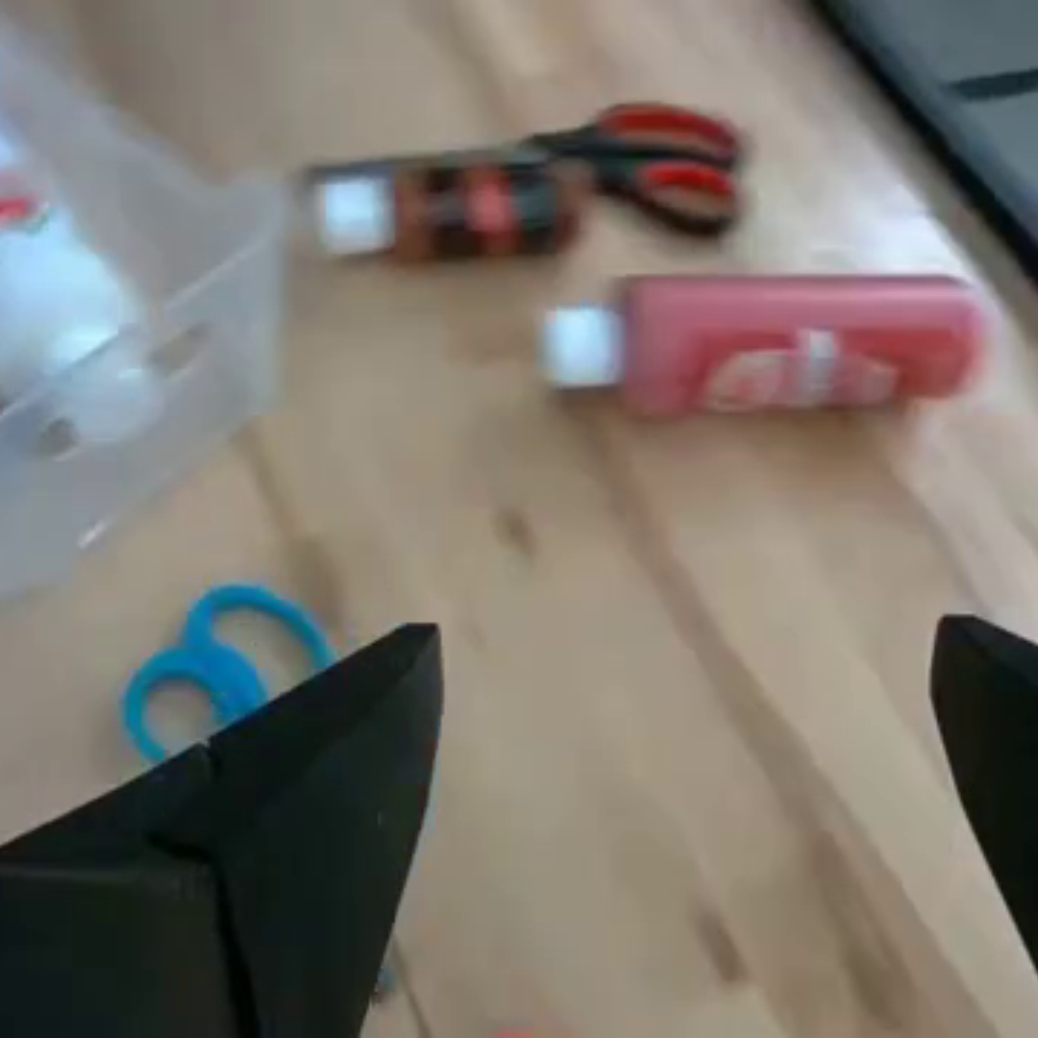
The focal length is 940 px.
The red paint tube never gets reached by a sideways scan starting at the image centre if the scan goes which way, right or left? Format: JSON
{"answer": "left"}
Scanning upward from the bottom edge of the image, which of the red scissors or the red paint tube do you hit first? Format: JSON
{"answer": "the red paint tube"}
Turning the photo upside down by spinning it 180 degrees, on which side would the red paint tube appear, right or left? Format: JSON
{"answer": "left"}
